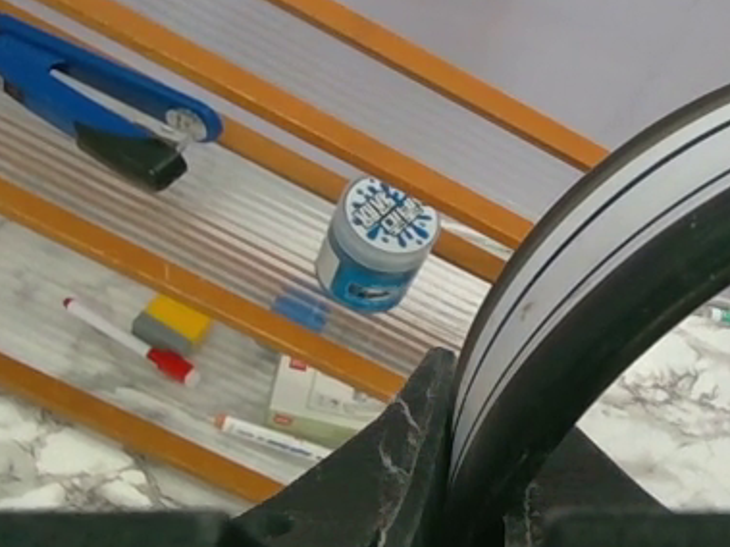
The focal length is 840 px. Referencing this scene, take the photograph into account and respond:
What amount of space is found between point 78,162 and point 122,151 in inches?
1.59

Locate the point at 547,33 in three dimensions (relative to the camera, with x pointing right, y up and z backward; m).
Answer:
(0.141, 0.185, -0.624)

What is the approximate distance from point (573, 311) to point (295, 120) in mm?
376

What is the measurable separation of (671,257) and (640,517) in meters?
0.047

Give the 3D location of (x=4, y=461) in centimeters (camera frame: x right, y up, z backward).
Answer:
(-23.4, -12.5, -61.0)

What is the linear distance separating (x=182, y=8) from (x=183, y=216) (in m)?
0.135

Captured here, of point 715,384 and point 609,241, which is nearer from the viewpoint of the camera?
point 609,241

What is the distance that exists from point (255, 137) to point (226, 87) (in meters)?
0.159

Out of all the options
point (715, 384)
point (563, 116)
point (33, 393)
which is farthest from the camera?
point (715, 384)

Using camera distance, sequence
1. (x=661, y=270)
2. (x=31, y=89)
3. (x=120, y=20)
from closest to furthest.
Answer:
(x=661, y=270)
(x=120, y=20)
(x=31, y=89)

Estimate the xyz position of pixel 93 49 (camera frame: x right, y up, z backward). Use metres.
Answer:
(-0.175, 0.149, -0.592)

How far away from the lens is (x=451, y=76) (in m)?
0.499

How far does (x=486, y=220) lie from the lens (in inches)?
17.37

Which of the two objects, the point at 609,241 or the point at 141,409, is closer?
the point at 609,241

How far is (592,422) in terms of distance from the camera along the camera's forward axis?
0.739 meters

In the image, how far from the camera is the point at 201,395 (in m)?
0.660

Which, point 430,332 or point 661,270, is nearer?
point 661,270

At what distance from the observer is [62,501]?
60.4cm

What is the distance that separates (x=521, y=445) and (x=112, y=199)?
0.522 metres

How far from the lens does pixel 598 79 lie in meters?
0.652

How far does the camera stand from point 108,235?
0.535m

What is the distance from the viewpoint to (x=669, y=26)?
0.601 metres

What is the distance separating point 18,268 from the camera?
68.8 cm
